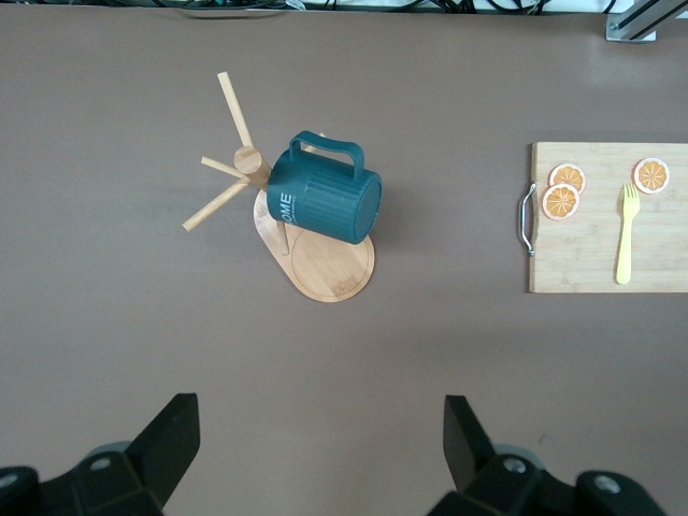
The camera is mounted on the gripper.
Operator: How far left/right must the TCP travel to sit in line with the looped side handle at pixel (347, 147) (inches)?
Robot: right 0.4 in
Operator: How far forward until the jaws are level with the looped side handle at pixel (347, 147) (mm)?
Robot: about 238 mm
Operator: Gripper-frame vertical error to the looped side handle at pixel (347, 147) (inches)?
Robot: up 5.9 in
